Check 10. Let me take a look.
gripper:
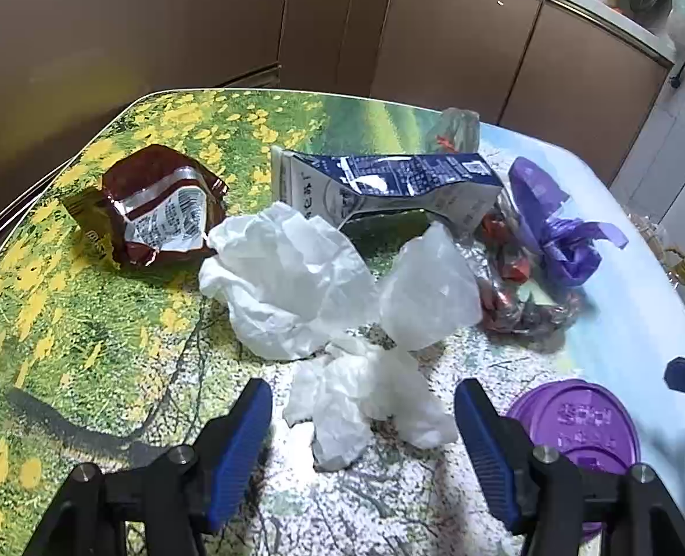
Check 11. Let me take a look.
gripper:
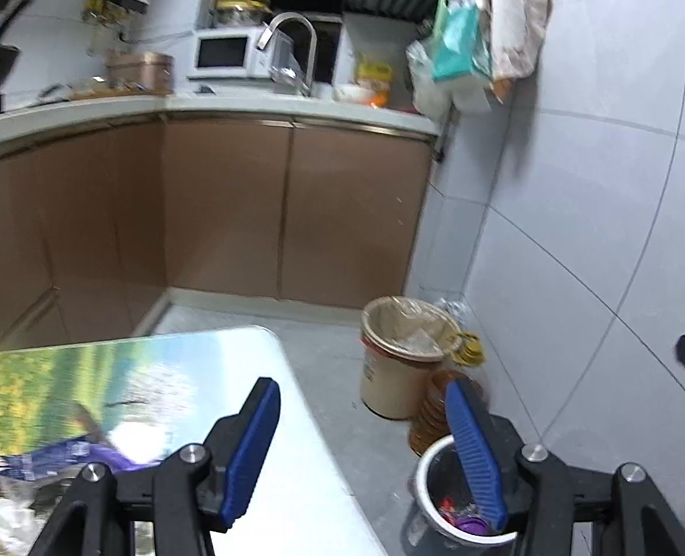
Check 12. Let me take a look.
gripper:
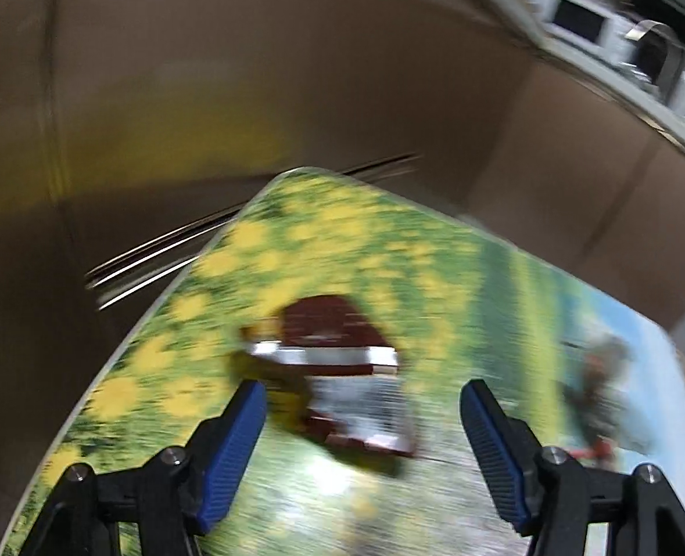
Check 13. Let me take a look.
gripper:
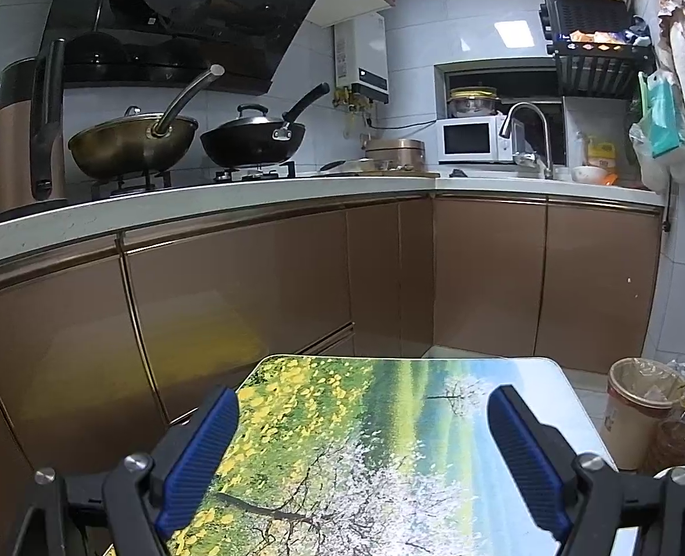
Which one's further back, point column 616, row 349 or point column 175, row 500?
point column 616, row 349
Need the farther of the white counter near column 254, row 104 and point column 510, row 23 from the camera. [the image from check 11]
the white counter near column 254, row 104
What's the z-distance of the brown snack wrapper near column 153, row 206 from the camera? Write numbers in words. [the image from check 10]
eighteen centimetres
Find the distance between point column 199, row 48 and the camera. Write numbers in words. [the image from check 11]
one hundred thirty-three centimetres
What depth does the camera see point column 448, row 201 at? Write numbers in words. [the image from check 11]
ninety-seven centimetres
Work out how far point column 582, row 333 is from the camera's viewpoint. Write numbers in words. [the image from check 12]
thirty-one centimetres
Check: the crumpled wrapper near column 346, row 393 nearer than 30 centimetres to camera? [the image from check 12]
yes
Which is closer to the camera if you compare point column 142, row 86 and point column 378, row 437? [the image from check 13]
point column 378, row 437
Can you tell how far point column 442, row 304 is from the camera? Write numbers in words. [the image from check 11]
one hundred eight centimetres
